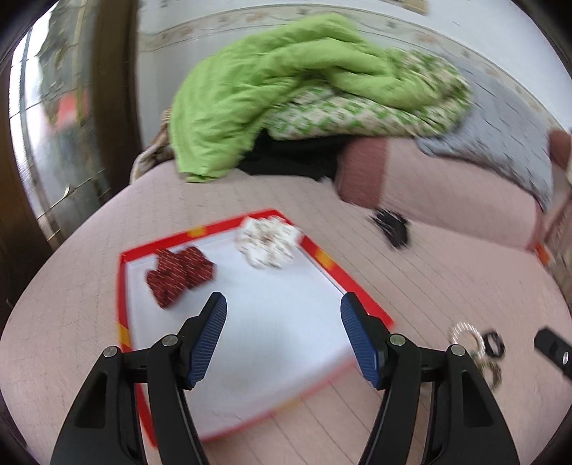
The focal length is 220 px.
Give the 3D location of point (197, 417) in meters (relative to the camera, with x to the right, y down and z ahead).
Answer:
(-0.079, 0.162, 0.139)

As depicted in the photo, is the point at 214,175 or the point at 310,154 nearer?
the point at 214,175

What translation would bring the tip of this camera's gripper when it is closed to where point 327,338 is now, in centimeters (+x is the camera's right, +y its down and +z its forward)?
(4.7, 7.2, 8.8)

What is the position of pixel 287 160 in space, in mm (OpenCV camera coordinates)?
(9, -195, 524)

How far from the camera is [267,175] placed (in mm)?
508

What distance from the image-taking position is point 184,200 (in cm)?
42.2

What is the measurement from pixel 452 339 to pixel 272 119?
583 millimetres

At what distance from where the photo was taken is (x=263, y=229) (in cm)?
30.7

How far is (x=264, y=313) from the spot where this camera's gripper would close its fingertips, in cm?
12.1

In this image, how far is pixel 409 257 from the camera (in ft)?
1.145

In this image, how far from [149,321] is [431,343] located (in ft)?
1.155

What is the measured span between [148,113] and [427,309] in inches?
45.80

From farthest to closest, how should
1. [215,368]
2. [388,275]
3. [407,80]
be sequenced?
[407,80]
[388,275]
[215,368]

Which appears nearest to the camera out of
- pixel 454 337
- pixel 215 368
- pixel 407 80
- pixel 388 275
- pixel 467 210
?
pixel 215 368

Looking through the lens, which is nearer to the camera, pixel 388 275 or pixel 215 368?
pixel 215 368

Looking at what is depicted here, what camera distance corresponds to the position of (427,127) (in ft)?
1.300

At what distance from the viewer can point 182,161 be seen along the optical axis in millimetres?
457

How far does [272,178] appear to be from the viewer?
498 mm

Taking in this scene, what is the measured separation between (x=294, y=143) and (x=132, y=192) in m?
0.421

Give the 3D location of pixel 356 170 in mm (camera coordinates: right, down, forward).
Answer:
(173, -164, 486)

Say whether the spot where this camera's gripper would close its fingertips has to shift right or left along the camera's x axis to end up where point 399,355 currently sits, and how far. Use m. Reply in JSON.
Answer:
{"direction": "right", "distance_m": 0.041}

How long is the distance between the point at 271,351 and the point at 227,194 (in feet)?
1.102

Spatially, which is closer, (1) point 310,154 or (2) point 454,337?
(2) point 454,337

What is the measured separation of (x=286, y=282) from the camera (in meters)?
0.277

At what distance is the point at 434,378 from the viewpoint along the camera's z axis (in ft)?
0.186

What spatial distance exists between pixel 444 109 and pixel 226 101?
527 mm

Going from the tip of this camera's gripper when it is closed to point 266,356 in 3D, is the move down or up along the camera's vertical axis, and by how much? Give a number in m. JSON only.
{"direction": "down", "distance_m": 0.083}
